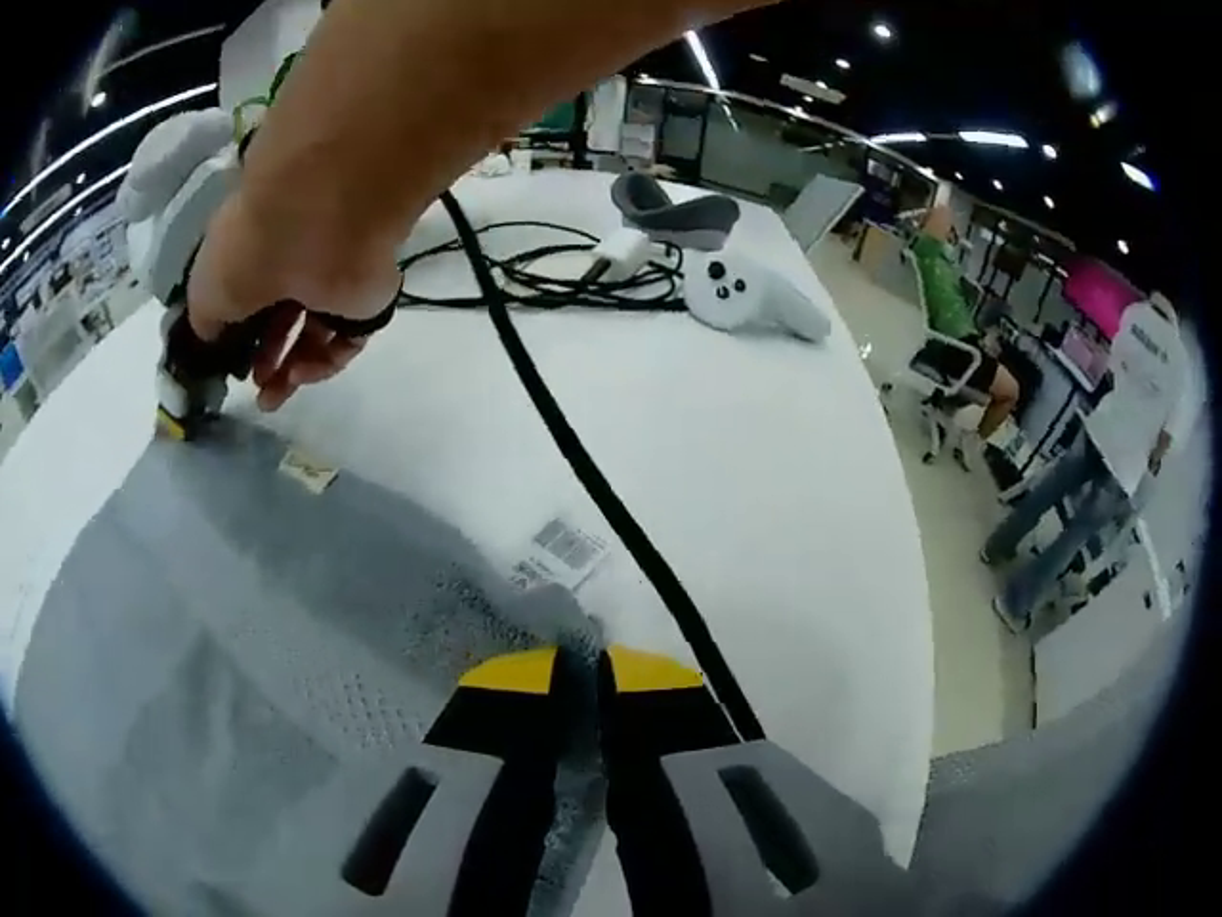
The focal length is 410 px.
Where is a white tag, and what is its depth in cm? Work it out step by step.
Pixel: (562, 554)
Edge pixels: (530, 543), (582, 578)
Apparent size = sqrt((582 - 530)^2 + (578 - 543)^2) = 63 px
Real size ≈ 2.5 cm
Depth = focal length * real size / apparent size = 410 * 2.5 / 63 = 16.3 cm
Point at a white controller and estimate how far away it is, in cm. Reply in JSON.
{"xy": [732, 291], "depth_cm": 28.8}
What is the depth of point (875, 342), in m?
2.451
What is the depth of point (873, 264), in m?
4.108
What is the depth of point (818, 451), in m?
0.215
